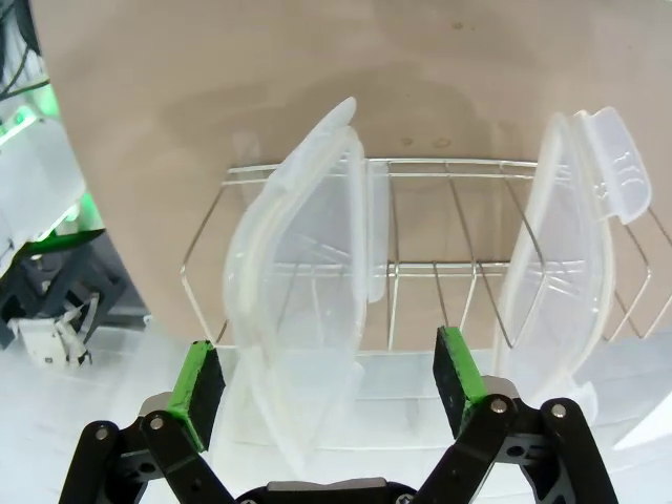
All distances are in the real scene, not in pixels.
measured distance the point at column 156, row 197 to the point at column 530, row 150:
11.1 inches
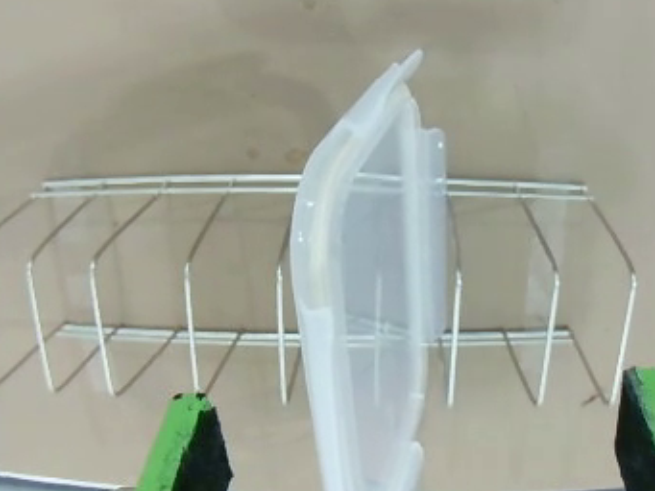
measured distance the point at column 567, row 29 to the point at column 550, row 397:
8.4 inches
